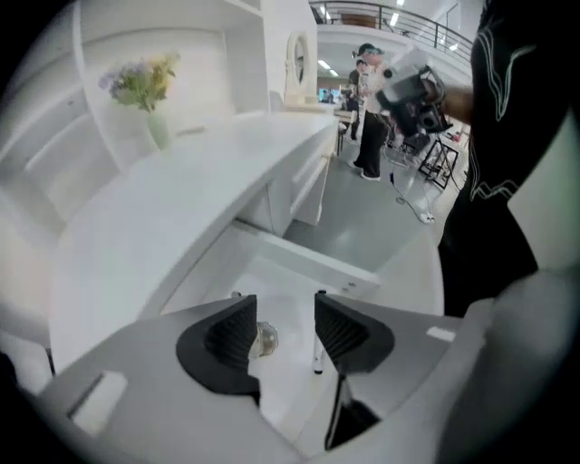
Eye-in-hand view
How far away from the viewer does the spot at pixel 388,181 sit (cm)? Answer: About 168.7 centimeters from the camera.
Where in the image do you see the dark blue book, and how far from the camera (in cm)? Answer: I can't spot any dark blue book.
Locate a pen and estimate the distance from the camera (cm). Answer: 316,352, 19.1 centimeters
need distance the drawer floor at 295,290 to the spot at pixel 272,276
Answer in cm. Answer: Straight line: 5.7 centimeters.
